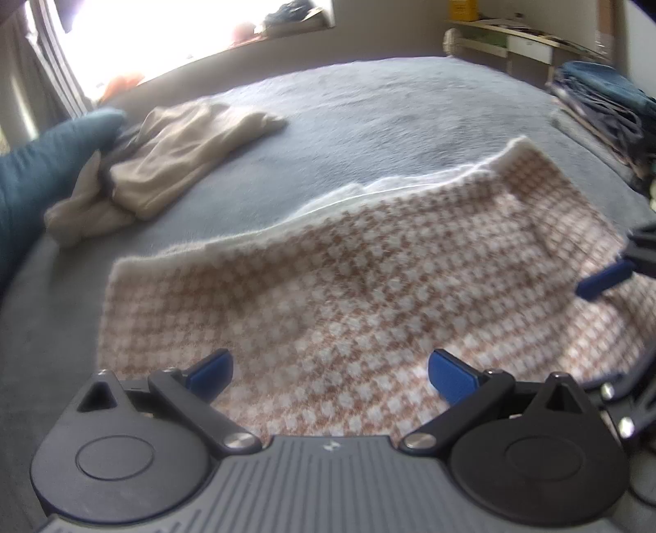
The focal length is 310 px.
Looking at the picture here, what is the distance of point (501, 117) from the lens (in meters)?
0.49

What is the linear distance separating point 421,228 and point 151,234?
13.77 inches

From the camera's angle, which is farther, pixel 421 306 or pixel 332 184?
pixel 332 184

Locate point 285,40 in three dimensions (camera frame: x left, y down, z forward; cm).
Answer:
(27.5, -142.9, 140.6)

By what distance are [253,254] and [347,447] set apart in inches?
7.10

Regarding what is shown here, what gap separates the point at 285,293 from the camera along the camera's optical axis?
21.3 centimetres

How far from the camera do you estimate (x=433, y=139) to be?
42.8 cm

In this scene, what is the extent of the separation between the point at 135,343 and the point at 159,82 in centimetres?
190.4

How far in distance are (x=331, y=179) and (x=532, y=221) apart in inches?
9.73

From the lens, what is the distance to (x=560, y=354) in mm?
170

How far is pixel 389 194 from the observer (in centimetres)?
24.1

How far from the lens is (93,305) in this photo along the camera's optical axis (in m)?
0.30

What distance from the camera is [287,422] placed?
0.543 ft

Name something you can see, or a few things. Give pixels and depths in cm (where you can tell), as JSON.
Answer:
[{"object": "grey bed cover", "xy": [369, 110], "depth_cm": 54.2}, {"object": "brown-and-white houndstooth knit garment", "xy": [369, 287], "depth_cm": 20.8}, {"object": "crumpled beige garment", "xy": [184, 156], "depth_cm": 46.1}, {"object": "teal pillow", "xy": [32, 184]}]

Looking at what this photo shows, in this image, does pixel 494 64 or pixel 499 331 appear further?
pixel 494 64

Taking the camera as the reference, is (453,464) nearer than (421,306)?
Yes

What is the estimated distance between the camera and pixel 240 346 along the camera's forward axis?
7.89 inches

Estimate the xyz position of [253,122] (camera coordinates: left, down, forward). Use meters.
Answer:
(0.147, -0.293, 0.506)
